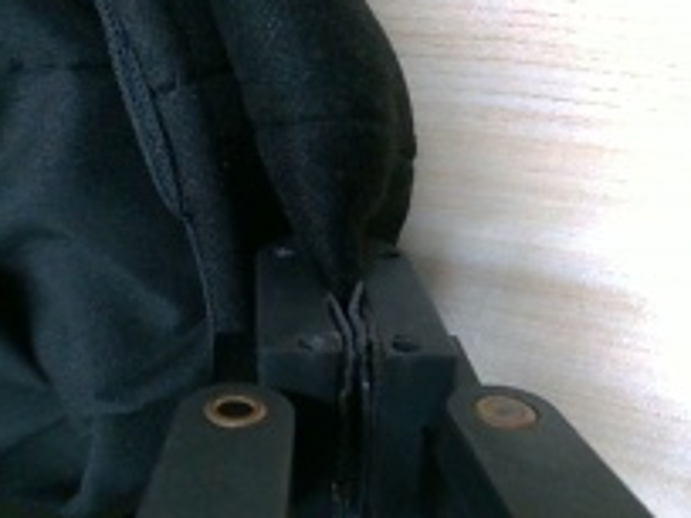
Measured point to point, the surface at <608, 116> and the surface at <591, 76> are 8mm apart.
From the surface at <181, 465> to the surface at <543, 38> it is 110mm.
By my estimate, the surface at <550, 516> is 61mm from the camera.
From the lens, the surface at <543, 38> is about 142mm away.
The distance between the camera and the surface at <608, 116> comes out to 143mm.
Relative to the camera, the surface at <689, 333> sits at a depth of 151mm.
